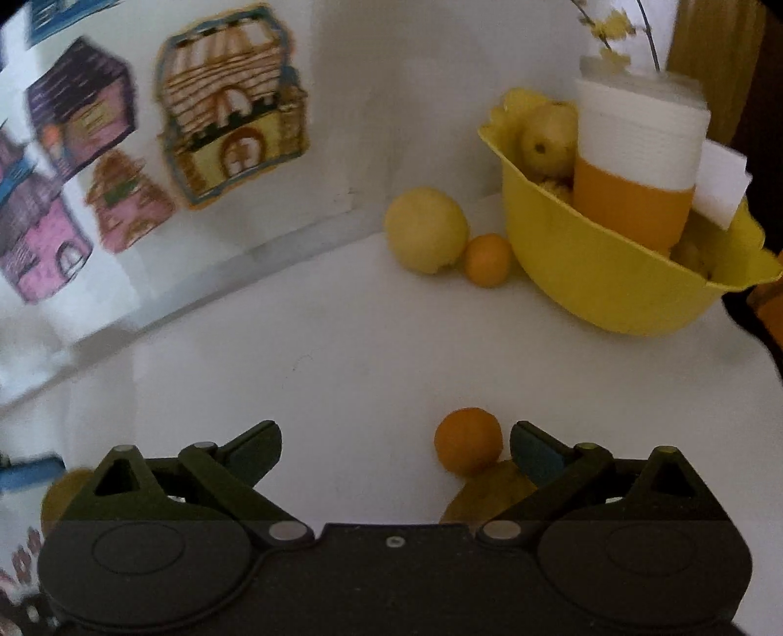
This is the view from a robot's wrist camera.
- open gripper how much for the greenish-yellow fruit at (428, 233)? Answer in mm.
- 53mm
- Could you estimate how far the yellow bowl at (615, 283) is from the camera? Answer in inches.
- 6.4in
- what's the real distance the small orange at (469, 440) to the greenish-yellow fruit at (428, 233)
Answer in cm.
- 12.6cm
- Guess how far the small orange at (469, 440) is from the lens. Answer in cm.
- 16.0cm
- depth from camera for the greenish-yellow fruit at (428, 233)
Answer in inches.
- 8.6in
